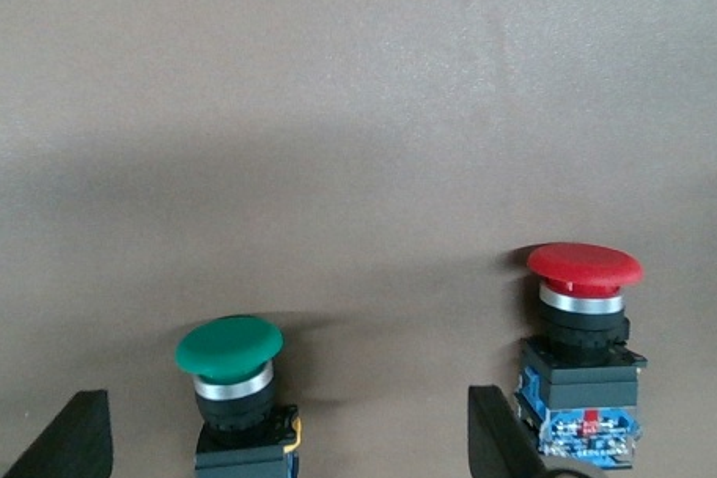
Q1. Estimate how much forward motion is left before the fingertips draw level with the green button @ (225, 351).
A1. 50 mm from the fingertips.

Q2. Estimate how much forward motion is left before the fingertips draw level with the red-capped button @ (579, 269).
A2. 47 mm from the fingertips.

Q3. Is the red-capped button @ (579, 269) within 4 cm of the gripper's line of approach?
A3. no

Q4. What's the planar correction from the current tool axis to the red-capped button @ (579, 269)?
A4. Go 97 mm right and 22 mm up.

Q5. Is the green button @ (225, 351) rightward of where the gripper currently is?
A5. no

